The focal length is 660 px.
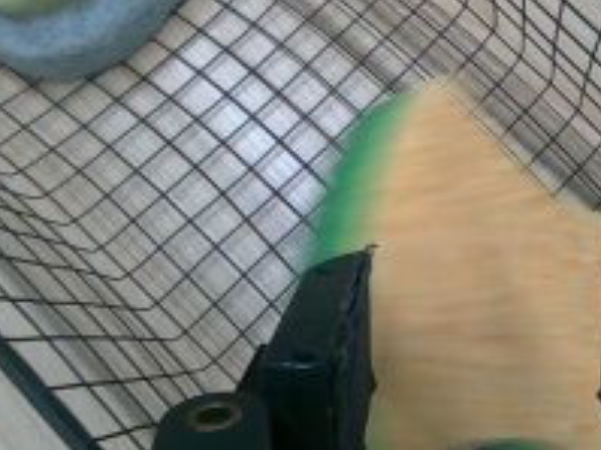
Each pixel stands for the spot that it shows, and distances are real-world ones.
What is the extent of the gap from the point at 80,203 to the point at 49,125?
31 millimetres

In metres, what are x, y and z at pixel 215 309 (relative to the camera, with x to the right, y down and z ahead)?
(-0.025, 0.027, 0.215)

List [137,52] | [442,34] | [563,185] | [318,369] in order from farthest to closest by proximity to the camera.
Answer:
[137,52]
[442,34]
[563,185]
[318,369]

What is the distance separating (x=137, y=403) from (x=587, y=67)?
182 millimetres

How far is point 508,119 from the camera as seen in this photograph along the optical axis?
21.4cm

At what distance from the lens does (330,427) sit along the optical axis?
0.07 meters

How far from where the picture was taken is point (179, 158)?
23.3 centimetres

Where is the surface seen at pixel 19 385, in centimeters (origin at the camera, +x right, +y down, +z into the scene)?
(-5.1, 3.0, 13.3)

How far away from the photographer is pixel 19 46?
9.18 inches

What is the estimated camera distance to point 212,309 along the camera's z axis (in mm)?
215

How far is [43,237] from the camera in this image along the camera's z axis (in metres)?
0.23

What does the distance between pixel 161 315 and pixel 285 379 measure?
0.15 m

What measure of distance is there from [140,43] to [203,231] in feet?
0.23

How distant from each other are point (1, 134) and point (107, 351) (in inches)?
3.39

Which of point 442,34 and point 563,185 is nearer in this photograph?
point 563,185

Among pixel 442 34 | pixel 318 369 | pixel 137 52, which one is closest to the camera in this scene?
pixel 318 369

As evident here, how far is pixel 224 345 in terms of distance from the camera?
21.1cm

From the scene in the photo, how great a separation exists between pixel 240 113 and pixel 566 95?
0.11 m

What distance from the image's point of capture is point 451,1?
9.06 inches

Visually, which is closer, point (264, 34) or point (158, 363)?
point (158, 363)

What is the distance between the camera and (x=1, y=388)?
0.22 meters

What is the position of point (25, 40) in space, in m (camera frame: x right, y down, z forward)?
(-0.085, -0.058, 0.233)
